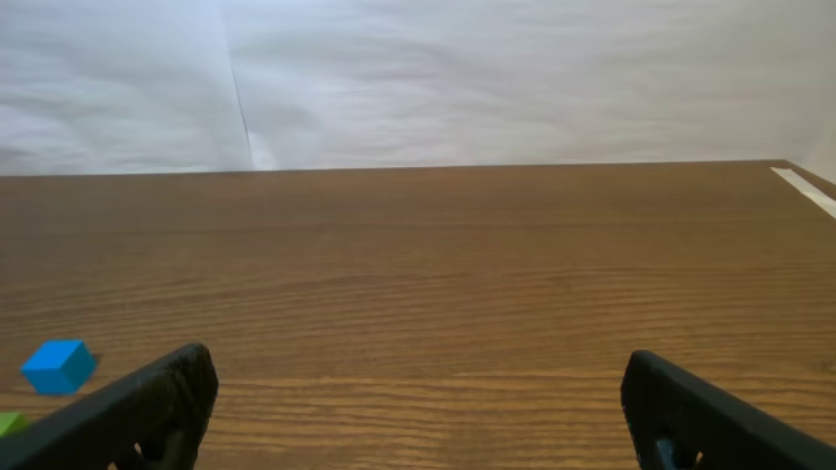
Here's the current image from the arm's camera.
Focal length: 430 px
Q: What's the straight-line gap from fingertip to the blue cube at (x=56, y=370) in metres? A rough figure will do.
A: approx. 0.32 m
